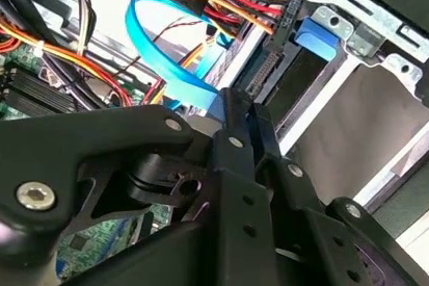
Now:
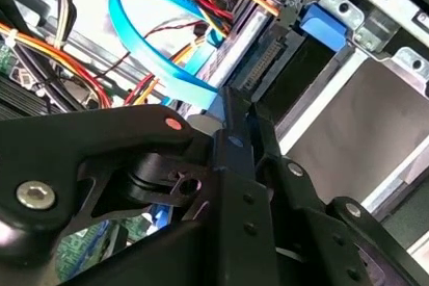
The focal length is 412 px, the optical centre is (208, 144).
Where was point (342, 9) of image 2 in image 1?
[333, 22]
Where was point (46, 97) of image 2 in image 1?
[71, 95]
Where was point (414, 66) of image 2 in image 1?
[403, 70]
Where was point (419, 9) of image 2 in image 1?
[402, 23]
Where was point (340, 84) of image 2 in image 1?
[335, 88]
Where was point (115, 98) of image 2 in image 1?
[136, 91]
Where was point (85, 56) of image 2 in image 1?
[107, 54]
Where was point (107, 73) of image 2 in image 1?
[128, 68]
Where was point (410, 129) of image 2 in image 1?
[405, 124]
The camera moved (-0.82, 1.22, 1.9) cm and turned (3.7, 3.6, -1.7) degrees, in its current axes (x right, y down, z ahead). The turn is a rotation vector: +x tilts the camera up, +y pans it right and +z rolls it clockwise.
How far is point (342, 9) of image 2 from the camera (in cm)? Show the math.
Match in image 1: (333, 22)
Lens distortion: small
With the camera's turn undone = (333, 22) rotated by (-3.7, -3.6, 1.7) degrees = (306, 55)
Disparity in y = 55 - 9 = 46 px
Pixels from centre = 55 - 144 = -89 px
Depth = (focal length × move down - pixels from centre × move ahead) / disparity = (412 × 1.22 - (-89) × 1.9) / 46 = (502.64 - (-169.1)) / 46 = 671.74 / 46 = 14.6 cm
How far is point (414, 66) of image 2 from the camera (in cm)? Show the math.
Match in image 1: (403, 70)
Lens distortion: small
With the camera's turn undone = (403, 70) rotated by (-3.7, -3.6, 1.7) degrees = (372, 104)
Disparity in x = 372 - 414 = -42 px
Pixels from centre = 372 - 208 = 164 px
Depth = (focal length × move right - pixels from centre × move ahead) / disparity = (412 × (-0.82) - 164 × 1.9) / (-42) = (-337.84 - 311.6) / (-42) = -649.44 / (-42) = 15.5 cm
